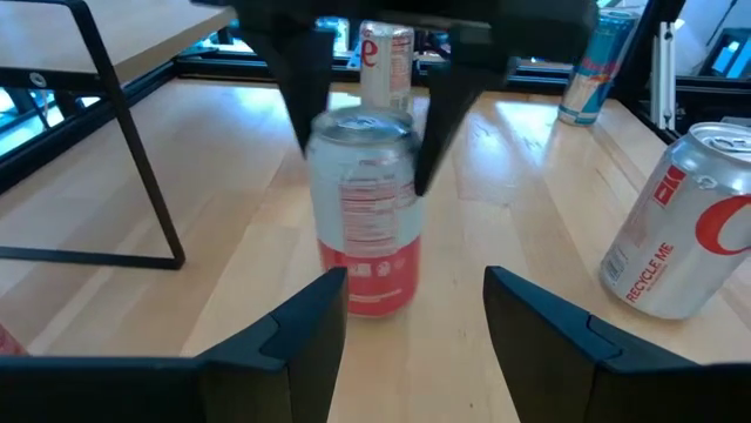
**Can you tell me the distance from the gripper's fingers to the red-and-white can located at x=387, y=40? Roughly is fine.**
Around 40 cm to the red-and-white can located at x=387, y=40.

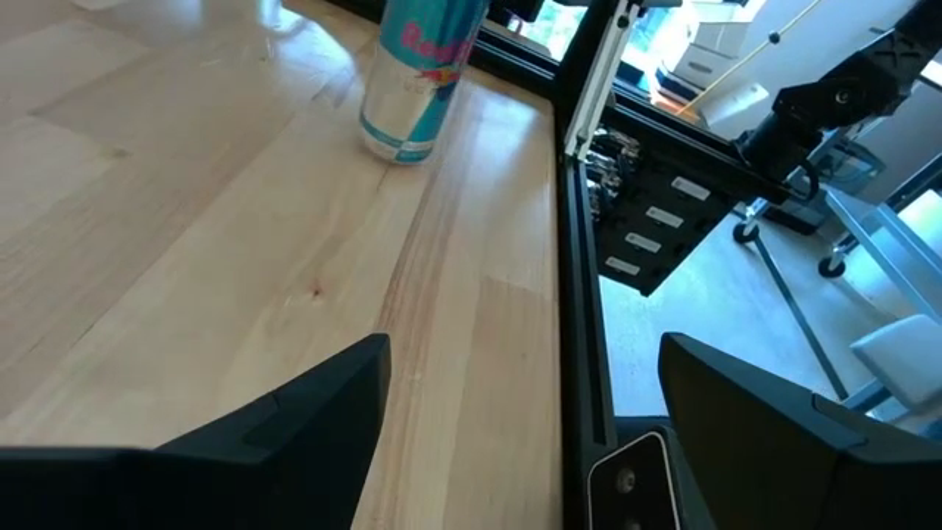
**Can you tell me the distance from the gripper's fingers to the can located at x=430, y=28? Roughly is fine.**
Around 20 cm to the can located at x=430, y=28.

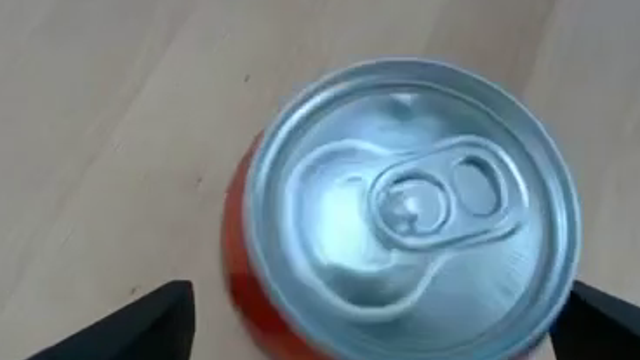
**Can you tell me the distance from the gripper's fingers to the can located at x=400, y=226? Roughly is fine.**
Around 2 cm to the can located at x=400, y=226.

